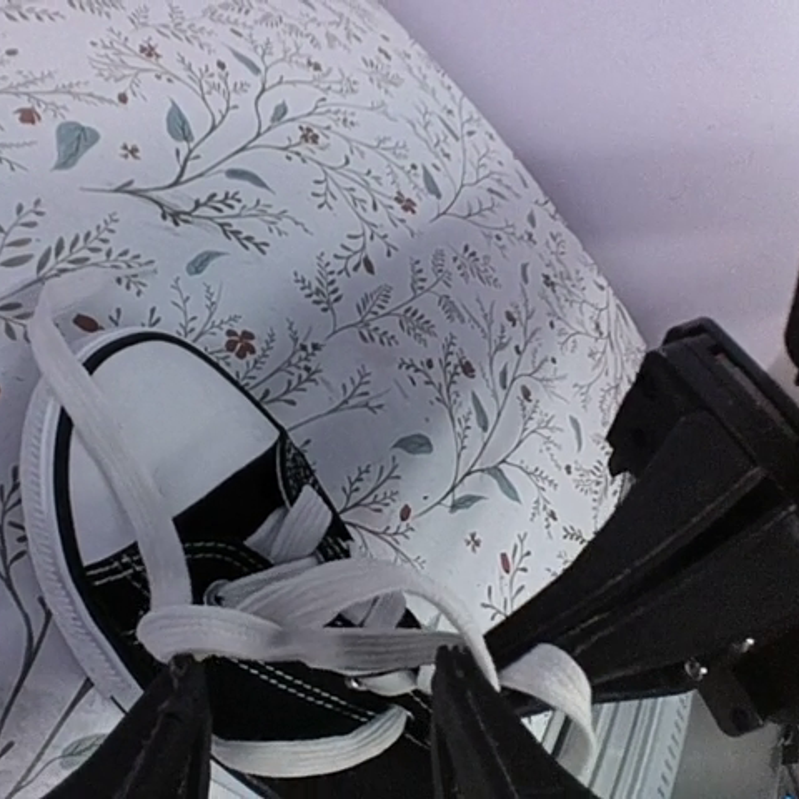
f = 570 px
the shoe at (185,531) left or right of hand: left
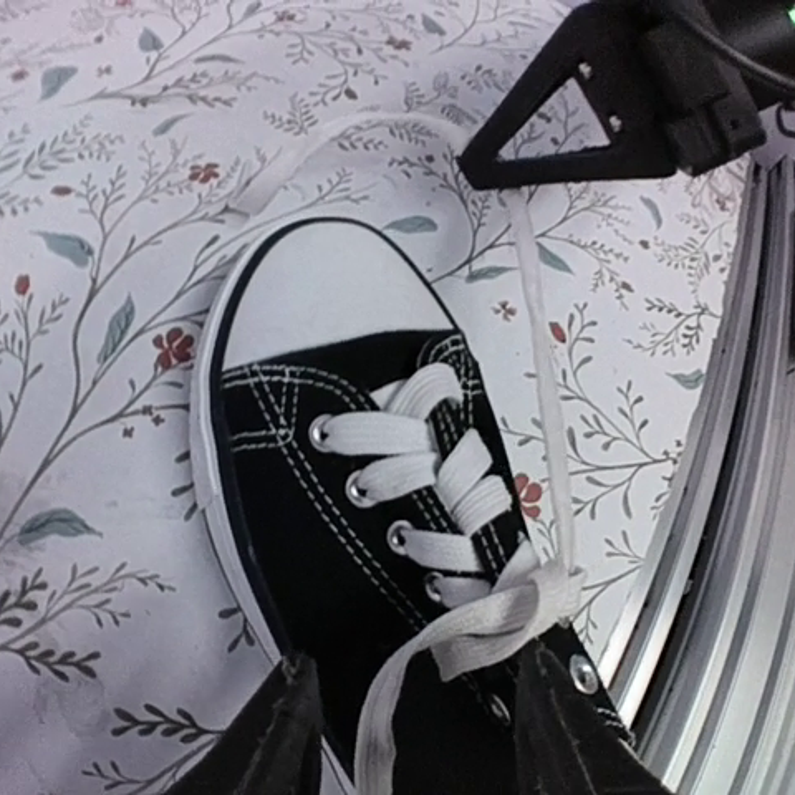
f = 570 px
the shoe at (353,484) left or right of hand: left
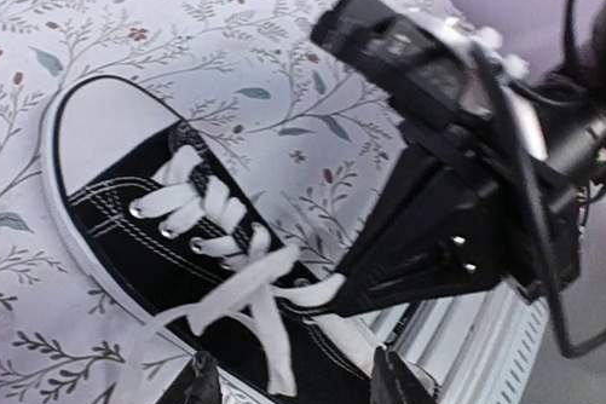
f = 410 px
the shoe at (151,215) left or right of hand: left
